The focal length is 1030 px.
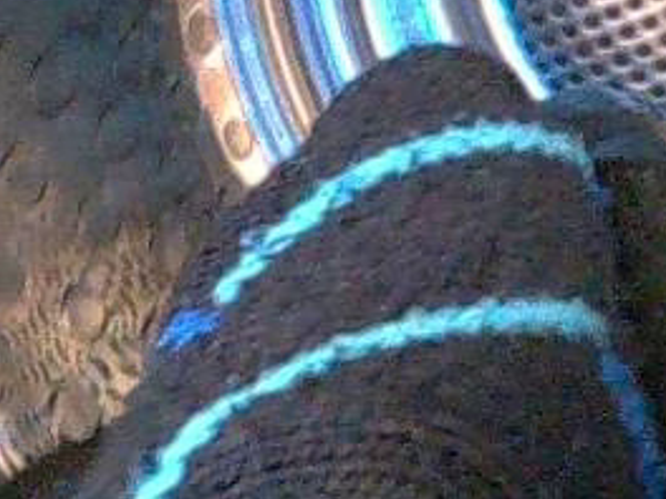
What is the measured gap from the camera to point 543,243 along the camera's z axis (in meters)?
0.06

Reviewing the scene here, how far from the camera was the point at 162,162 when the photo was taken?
516 mm

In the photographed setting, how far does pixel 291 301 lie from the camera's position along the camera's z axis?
61mm

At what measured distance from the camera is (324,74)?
56.3 cm

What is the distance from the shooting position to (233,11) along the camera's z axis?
550 millimetres

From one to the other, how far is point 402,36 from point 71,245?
22.8cm

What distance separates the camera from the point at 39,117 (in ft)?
1.46

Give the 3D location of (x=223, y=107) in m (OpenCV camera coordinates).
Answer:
(-0.060, -0.078, 0.553)

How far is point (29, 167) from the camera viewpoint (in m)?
0.43

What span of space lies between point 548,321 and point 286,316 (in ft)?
0.05

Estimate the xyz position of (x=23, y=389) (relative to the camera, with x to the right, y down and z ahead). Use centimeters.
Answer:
(-11.7, 5.2, 39.6)

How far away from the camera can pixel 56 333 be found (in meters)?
0.42

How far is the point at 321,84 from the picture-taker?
0.56 m

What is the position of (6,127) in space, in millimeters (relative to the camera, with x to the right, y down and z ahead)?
(-136, -52, 427)
